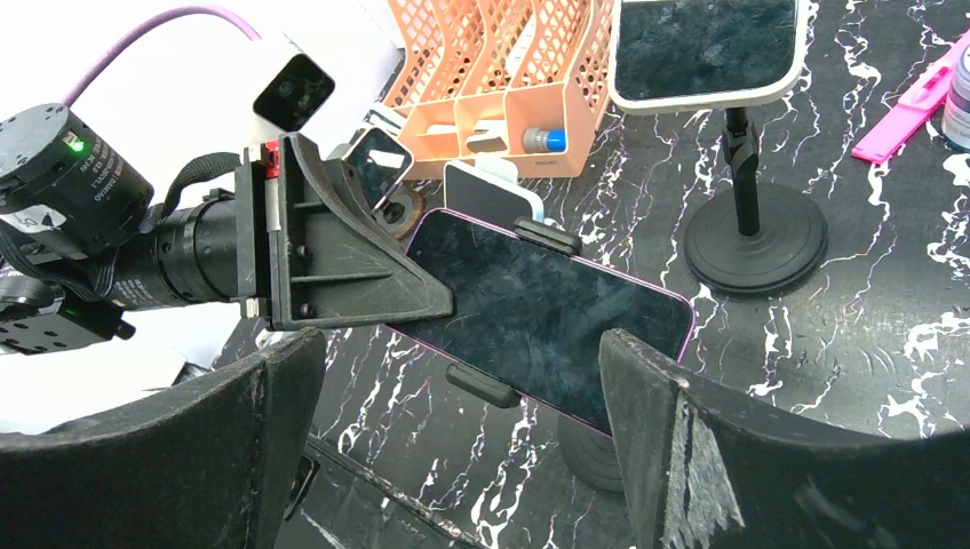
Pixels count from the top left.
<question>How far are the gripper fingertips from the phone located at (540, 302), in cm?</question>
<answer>9.5 cm</answer>
